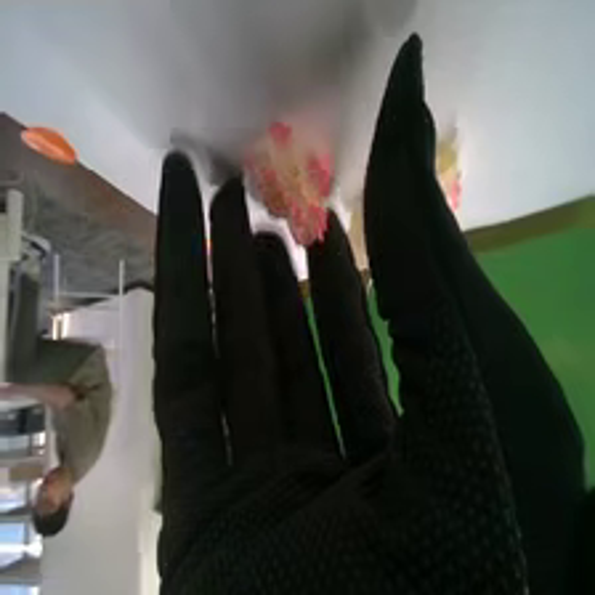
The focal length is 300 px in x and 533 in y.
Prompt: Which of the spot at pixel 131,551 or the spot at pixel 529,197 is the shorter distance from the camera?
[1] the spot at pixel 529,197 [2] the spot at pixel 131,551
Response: [1] the spot at pixel 529,197

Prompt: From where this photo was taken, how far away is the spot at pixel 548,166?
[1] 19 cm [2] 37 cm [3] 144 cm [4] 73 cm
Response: [1] 19 cm

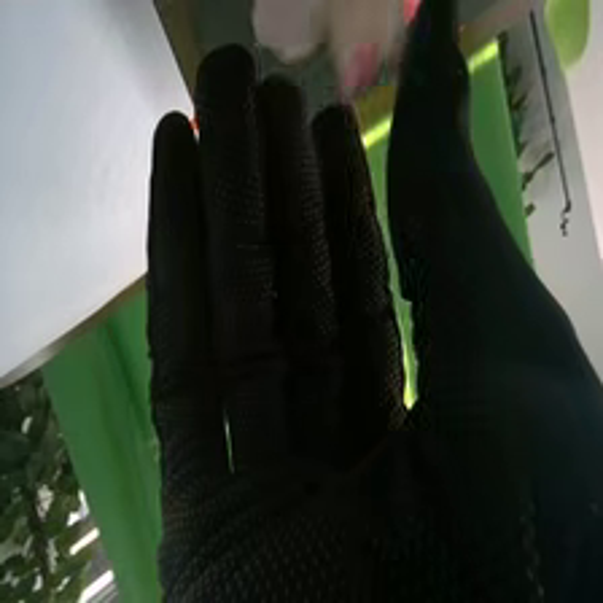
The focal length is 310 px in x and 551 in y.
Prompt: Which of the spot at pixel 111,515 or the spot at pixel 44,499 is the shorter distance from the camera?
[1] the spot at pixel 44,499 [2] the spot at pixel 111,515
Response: [2] the spot at pixel 111,515

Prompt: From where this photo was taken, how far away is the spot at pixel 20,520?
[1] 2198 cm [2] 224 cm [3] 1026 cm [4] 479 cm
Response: [2] 224 cm

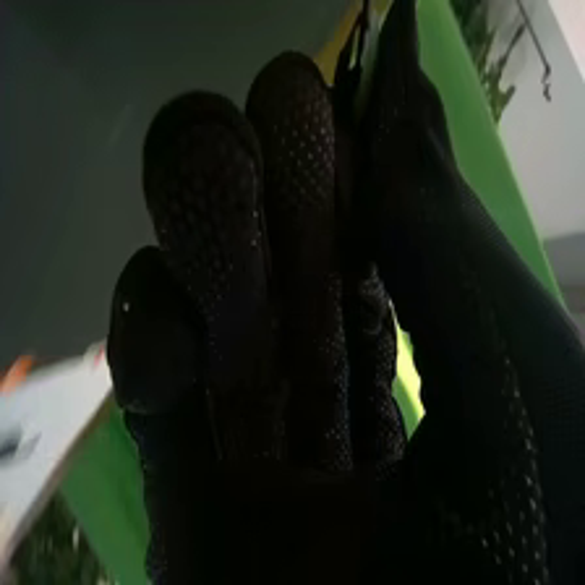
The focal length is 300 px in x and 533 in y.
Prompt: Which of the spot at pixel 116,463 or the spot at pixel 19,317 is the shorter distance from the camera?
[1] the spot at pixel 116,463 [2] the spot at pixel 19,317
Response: [2] the spot at pixel 19,317

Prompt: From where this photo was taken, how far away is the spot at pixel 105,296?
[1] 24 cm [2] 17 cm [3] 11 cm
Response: [1] 24 cm

